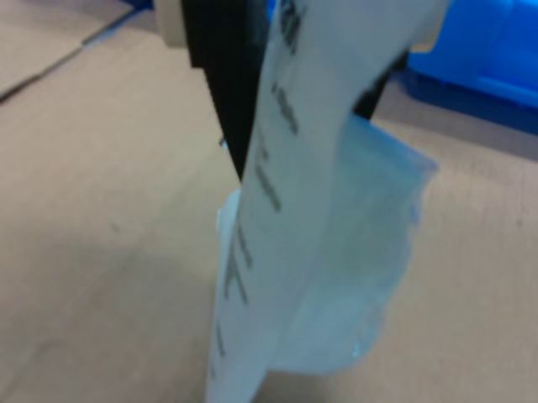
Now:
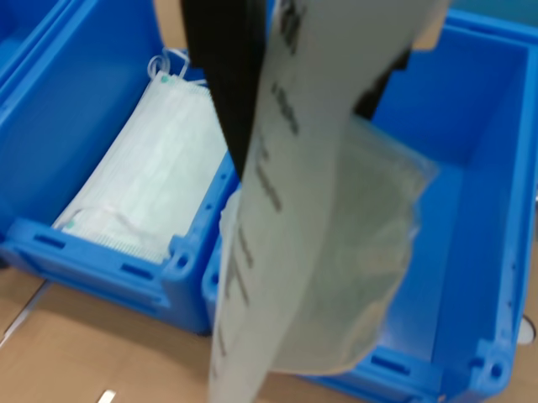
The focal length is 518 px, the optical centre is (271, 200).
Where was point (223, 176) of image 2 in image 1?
out of view
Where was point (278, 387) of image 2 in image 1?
[497, 141]
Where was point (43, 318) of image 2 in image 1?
[140, 41]
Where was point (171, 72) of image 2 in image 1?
out of view
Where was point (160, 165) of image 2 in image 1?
out of view
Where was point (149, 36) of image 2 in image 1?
out of view
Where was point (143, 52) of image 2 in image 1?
out of view
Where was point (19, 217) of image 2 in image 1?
out of view
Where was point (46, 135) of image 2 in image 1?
out of view
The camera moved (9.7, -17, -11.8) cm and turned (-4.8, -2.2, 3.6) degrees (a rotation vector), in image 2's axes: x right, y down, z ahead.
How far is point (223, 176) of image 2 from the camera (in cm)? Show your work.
In image 1: out of view, so can't triangulate
Estimated depth ~ 28.5 cm
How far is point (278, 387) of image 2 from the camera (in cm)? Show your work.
In image 1: (497, 141)
Lens distortion: small
Without the rotation = (497, 141) rotated by (4.8, 2.2, -3.6) degrees = (519, 80)
Parallax in y = 80 - 387 = -307 px
Pixels from centre = 80 - 200 = -120 px
Depth = (focal length * move down - pixels from centre * move ahead) / parallax = (518 * (-17) - (-120) * (-11.8)) / (-307) = (-8806 - 1416) / (-307) = -10222 / (-307) = 33.3 cm
